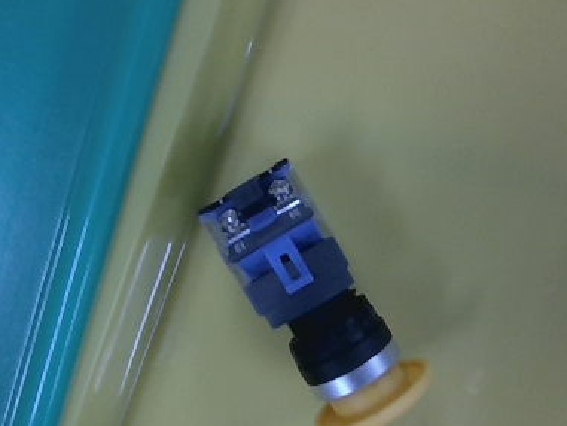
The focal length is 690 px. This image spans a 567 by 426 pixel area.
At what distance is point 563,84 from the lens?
220 millimetres

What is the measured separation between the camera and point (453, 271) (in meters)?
0.225

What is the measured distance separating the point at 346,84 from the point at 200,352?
9.8 centimetres

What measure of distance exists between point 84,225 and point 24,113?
44 mm

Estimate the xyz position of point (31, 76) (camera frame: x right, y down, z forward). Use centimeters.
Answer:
(-7.6, -4.1, 21.1)

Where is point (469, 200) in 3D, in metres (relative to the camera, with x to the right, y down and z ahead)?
(0.059, -0.004, 0.222)

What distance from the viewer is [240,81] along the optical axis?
21.5 cm

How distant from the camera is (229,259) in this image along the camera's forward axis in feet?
0.611

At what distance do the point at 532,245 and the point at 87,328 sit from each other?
0.463 ft

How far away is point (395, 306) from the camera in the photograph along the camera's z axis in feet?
0.739

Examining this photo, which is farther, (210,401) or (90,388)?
(210,401)

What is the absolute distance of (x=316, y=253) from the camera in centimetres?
18.6

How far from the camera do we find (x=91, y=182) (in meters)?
0.194

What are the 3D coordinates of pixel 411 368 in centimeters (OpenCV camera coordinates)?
(3.7, 4.5, 19.8)

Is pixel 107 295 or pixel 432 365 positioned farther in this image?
pixel 432 365

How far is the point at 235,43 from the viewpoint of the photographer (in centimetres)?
20.5

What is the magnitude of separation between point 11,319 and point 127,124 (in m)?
0.079

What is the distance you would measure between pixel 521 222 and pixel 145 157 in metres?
0.120

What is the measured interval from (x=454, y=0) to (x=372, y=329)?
4.06 inches

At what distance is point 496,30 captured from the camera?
0.712ft
